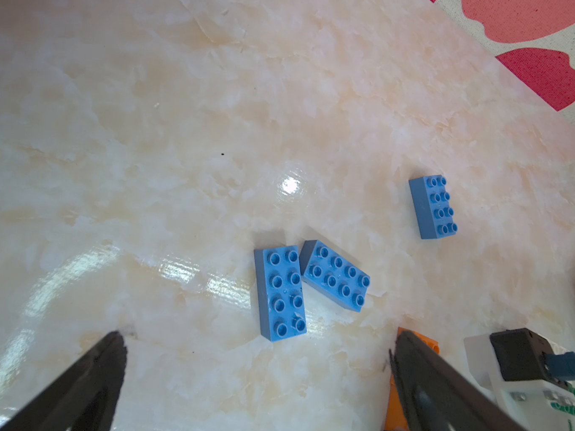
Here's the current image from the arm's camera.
Question: Determine whether the blue lego brick near (330, 274) is within 80mm of the end-effector fingertips. Answer in JSON.
Answer: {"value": false}

